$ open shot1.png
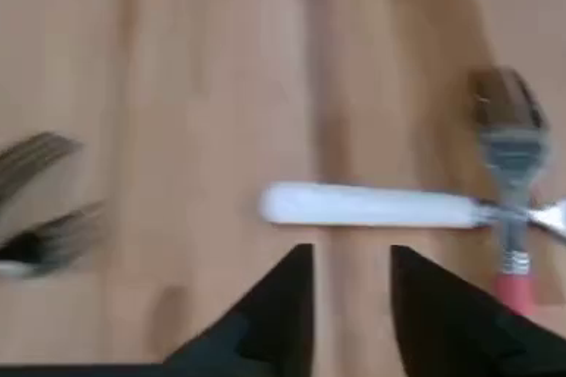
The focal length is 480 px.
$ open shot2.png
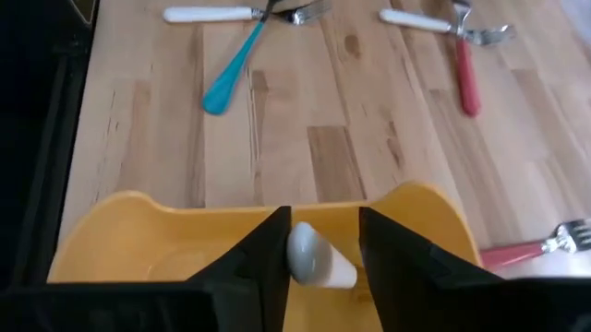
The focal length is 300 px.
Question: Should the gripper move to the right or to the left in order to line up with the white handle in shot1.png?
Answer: Right.

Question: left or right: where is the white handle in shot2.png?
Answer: Left.

